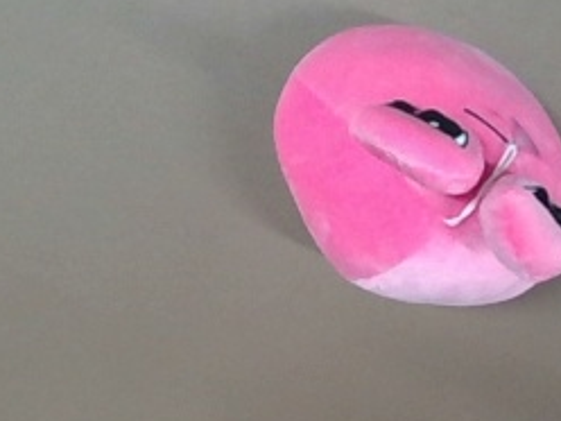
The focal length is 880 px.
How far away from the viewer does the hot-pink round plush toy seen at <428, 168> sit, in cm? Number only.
39.3
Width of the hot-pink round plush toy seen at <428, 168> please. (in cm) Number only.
14.7
